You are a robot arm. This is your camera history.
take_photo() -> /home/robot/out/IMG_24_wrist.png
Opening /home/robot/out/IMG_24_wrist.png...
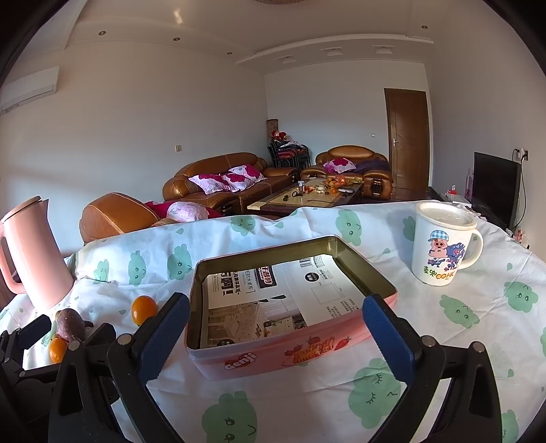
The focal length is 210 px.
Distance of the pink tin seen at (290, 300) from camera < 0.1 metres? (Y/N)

N

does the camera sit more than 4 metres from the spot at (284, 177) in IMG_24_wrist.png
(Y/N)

N

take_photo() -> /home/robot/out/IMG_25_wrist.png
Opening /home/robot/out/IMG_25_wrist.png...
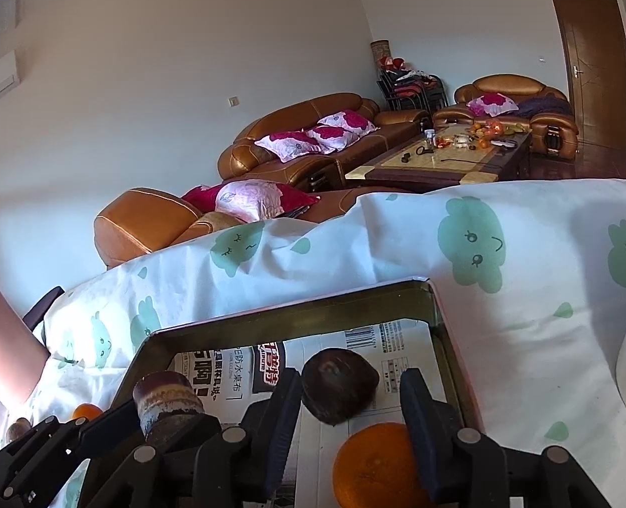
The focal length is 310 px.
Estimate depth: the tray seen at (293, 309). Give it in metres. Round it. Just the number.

0.2

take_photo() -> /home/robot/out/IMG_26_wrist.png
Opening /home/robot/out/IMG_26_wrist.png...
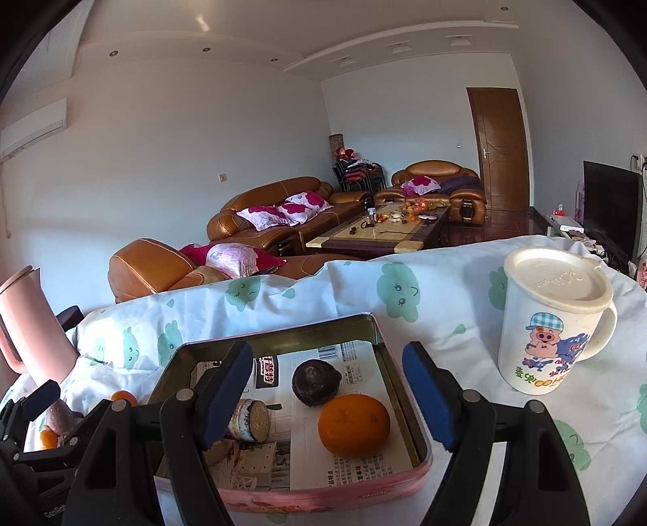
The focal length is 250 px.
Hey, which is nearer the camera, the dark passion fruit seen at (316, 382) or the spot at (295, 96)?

dark passion fruit seen at (316, 382)

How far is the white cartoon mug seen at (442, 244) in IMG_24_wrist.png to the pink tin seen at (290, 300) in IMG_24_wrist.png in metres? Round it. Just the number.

0.2

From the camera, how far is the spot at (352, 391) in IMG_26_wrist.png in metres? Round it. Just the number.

0.2

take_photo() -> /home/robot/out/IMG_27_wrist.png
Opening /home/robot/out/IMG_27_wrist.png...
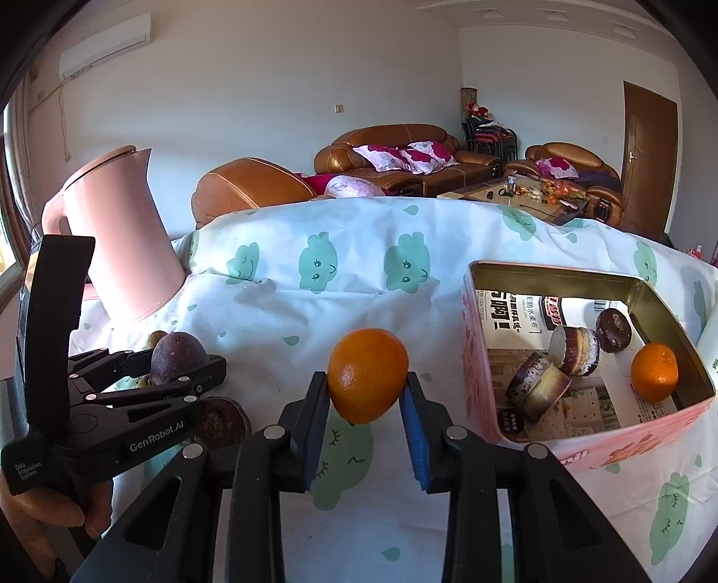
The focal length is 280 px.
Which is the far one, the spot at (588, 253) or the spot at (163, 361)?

spot at (588, 253)

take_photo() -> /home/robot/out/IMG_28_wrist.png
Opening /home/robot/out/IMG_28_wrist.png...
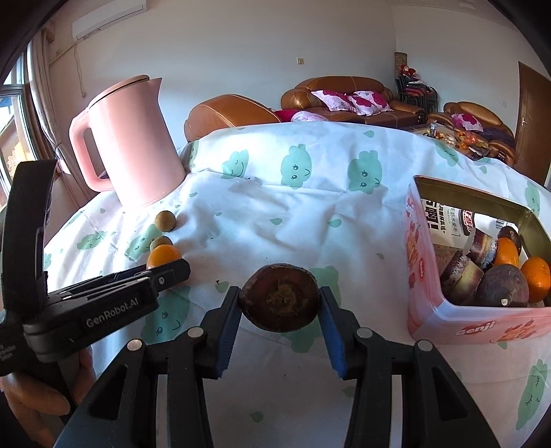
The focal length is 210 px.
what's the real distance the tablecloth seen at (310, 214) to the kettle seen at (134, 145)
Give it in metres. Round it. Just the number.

0.3

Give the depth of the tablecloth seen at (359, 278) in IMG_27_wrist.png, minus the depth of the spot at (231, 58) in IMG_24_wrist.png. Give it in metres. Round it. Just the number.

-2.6

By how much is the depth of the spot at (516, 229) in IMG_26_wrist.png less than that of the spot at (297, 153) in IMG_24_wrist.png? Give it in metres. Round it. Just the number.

1.3

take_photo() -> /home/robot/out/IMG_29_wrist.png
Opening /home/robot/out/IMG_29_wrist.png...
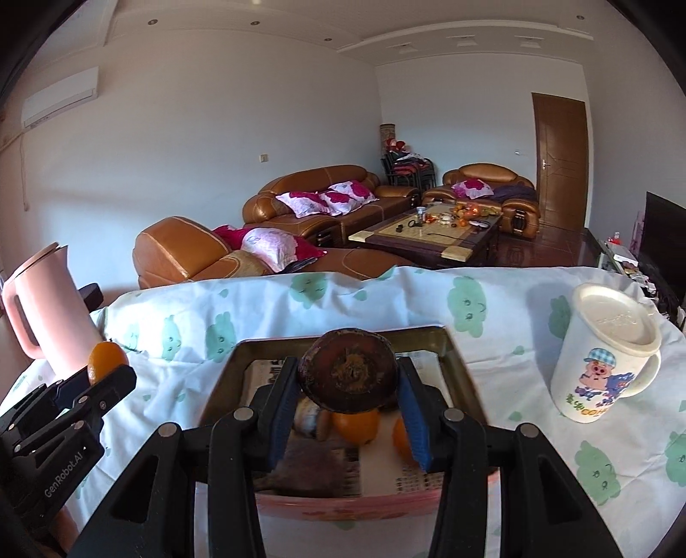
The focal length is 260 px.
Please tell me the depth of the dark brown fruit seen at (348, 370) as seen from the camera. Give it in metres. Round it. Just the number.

0.1

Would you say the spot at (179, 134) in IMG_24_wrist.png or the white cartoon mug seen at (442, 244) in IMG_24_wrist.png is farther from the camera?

spot at (179, 134) in IMG_24_wrist.png

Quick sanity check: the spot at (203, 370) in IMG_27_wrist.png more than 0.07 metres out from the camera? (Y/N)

Y

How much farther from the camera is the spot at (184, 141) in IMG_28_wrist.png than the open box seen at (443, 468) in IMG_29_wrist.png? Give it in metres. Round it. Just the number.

1.9

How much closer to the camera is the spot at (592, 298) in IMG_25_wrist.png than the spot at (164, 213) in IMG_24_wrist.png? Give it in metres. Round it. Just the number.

1.2

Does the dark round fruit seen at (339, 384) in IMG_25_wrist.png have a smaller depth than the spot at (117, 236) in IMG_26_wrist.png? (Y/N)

Y

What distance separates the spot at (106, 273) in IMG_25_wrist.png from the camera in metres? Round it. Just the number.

0.3

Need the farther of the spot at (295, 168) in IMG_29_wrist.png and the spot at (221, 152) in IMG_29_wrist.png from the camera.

spot at (295, 168) in IMG_29_wrist.png

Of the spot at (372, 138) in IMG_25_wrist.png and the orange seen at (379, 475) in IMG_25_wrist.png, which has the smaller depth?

orange seen at (379, 475) in IMG_25_wrist.png

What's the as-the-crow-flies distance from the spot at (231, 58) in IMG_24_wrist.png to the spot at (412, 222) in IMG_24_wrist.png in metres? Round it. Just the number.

4.3

